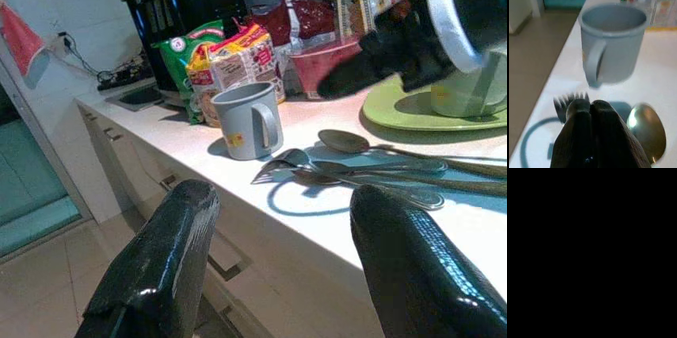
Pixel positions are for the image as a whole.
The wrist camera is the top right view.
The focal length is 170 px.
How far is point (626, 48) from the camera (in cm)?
18.0
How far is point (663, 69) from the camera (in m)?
0.251
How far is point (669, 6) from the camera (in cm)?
27.1
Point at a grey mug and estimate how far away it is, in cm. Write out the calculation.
Pixel: (612, 49)
Endpoints: (581, 45), (642, 39)
Apparent size = sqrt((642 - 581)^2 + (45 - 39)^2) = 61 px
Real size ≈ 6.8 cm
Distance from the camera = focal length * real size / apparent size = 170 * 6.8 / 61 = 19.0 cm
